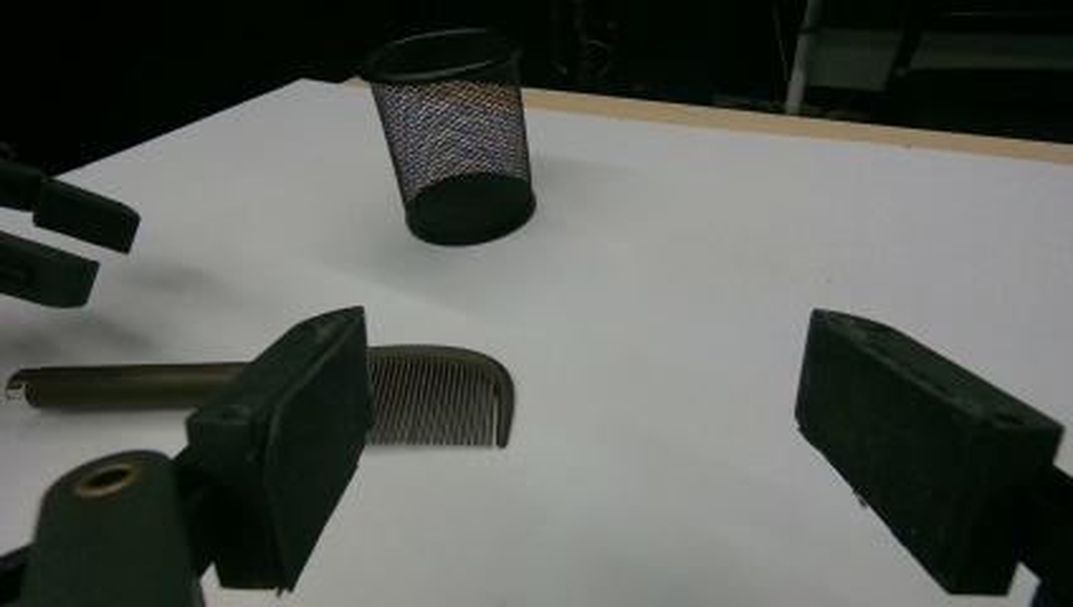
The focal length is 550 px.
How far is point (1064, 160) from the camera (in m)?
0.35
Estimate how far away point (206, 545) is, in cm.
6.2
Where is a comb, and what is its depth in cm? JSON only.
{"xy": [441, 385], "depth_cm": 23.5}
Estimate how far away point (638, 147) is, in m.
0.40
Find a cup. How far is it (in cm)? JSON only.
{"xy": [441, 74], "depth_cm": 25.8}
